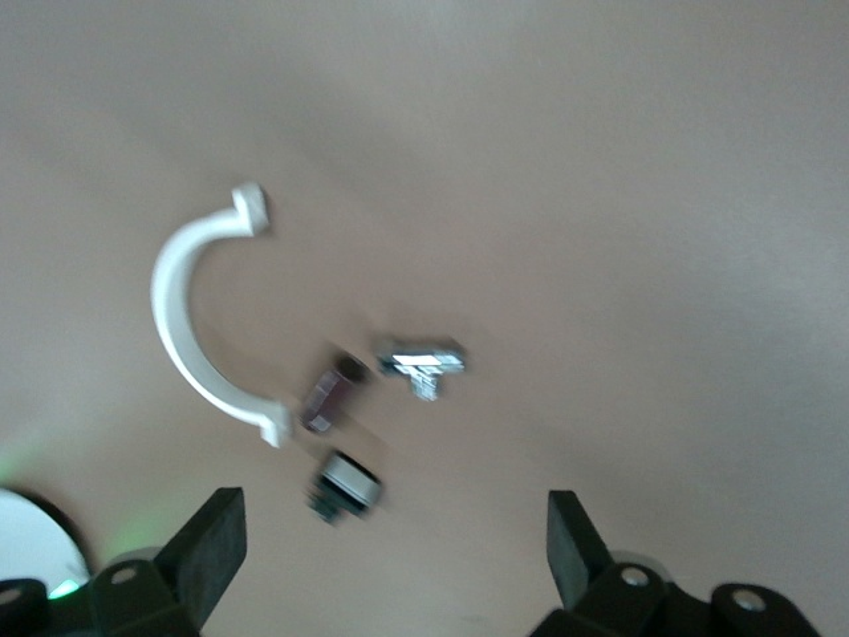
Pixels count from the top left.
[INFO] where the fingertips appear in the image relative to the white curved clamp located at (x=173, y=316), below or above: below
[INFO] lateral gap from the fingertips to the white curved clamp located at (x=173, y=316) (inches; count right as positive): -7.5
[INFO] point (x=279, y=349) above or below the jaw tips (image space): above
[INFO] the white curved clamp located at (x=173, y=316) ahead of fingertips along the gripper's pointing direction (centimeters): 24.1
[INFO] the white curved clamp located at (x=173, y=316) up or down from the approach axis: up
